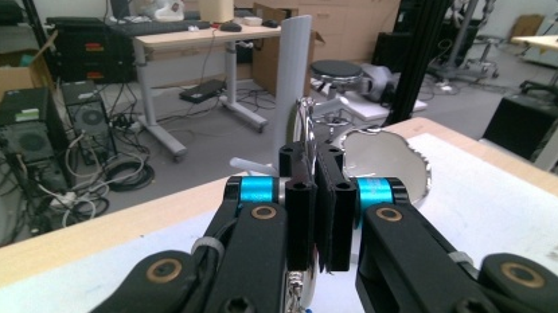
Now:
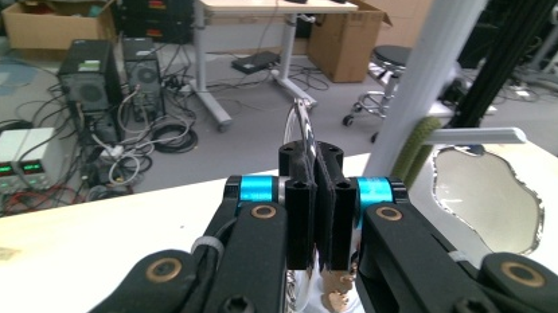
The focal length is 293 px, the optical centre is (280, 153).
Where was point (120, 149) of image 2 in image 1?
[72, 196]
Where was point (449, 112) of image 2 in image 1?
[387, 112]
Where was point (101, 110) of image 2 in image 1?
[46, 159]
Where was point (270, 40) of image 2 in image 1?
[213, 69]
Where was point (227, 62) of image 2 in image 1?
[175, 94]
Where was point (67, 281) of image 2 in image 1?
[37, 299]
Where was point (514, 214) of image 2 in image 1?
[412, 176]
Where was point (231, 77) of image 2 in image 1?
[181, 108]
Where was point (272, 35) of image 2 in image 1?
[214, 64]
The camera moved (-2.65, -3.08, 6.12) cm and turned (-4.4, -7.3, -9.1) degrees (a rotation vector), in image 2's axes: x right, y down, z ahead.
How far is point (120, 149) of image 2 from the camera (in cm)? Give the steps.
Match in image 1: (72, 196)
Lens distortion: small
Corrected for the turn = (72, 196) rotated by (4.4, 7.3, 9.1) degrees = (122, 143)
Parallax in y = 143 - 149 = -6 px, too small to triangulate
Depth ≈ 131.4 cm
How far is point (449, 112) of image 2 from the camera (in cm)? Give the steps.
Match in image 1: (387, 112)
Lens distortion: small
Corrected for the turn = (387, 112) rotated by (4.4, 7.3, 9.1) degrees = (441, 108)
Parallax in x = 441 - 449 = -8 px, too small to triangulate
Depth ≈ 199.8 cm
